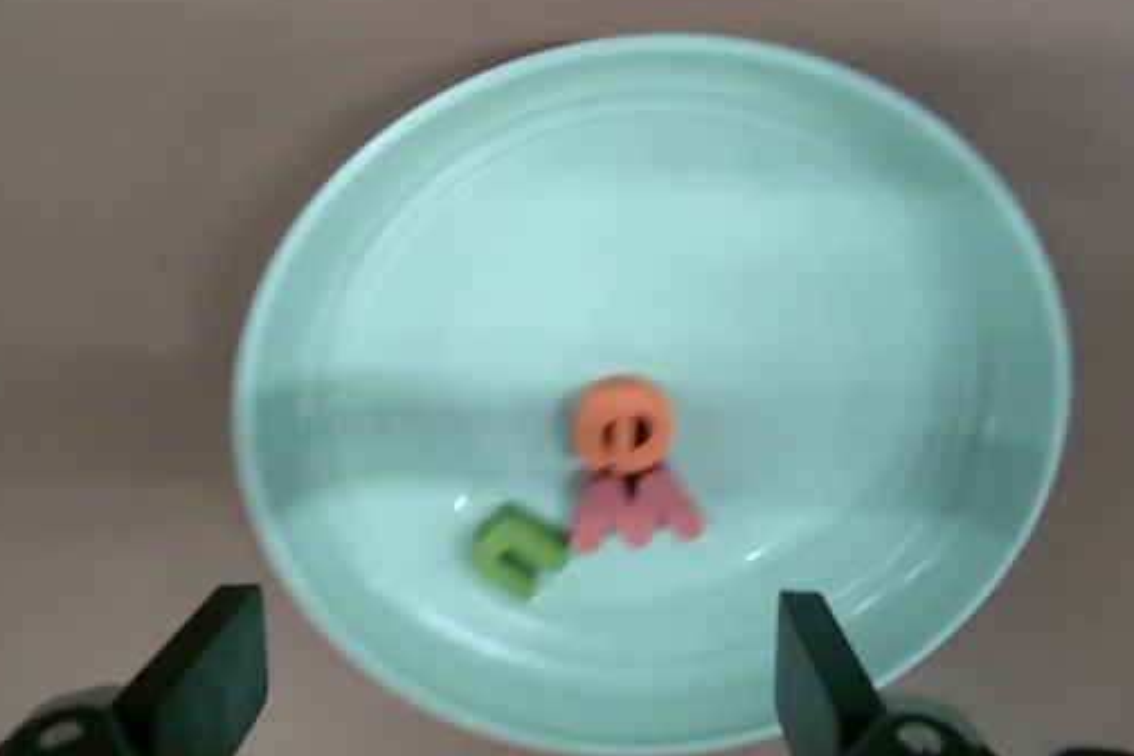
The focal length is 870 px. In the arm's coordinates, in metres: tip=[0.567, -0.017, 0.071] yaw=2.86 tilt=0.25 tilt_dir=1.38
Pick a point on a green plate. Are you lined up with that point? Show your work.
Green plate: pixel (727, 221)
Spot straight below the gripper: (535, 422)
Gap right in the image: about 0.048 m
Gap up in the image: about 0.054 m
Image right, in the arm's axes = (cos(yaw), sin(yaw)) = (cos(2.86), sin(2.86)) = (-0.961, 0.278)
Image up, in the arm's axes = (-sin(yaw), cos(yaw)) = (-0.278, -0.961)
Move = gap right * image right + gap up * image up = 0.048 * (-0.961, 0.278) + 0.054 * (-0.278, -0.961) = (-0.061, -0.039) m
Goal = tip + move = (0.567, -0.017) + (-0.061, -0.039) = (0.506, -0.056) m
Distance to move = sqrt((-0.061)^2 + (-0.039)^2) = 0.072 m
Lined up (within 0.02 m)? 0.072 >= 0.02, so no
